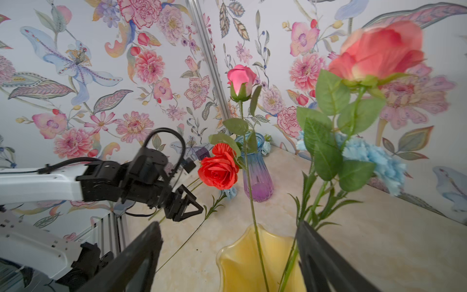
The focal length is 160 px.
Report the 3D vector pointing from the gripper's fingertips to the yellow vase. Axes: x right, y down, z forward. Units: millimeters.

23, 137, 177

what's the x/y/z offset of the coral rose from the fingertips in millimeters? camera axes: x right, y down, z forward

154, -136, 71

